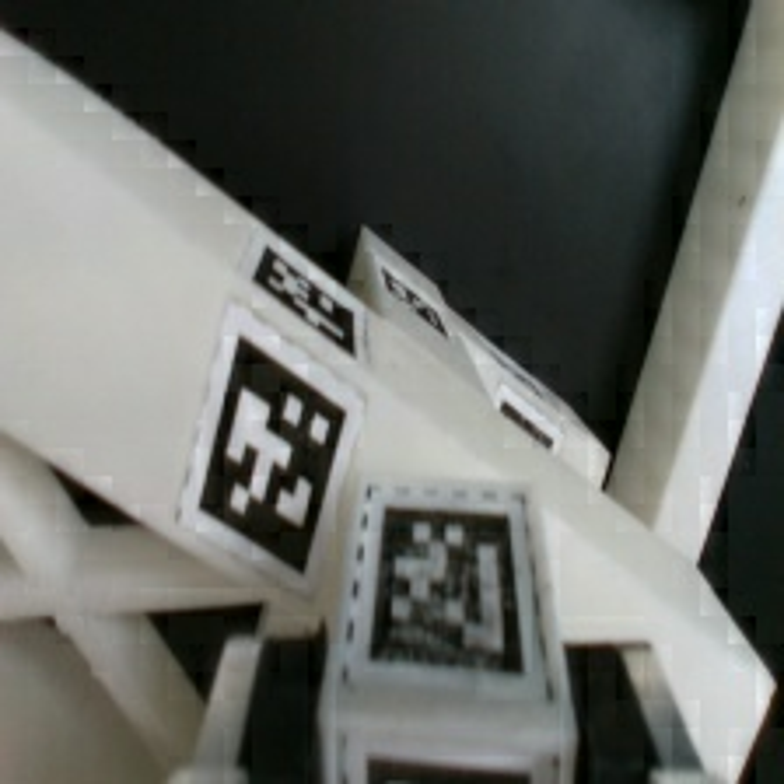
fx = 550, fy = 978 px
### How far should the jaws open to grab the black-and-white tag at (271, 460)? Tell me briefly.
The width of the black-and-white tag at (271, 460) is 0.027 meters.

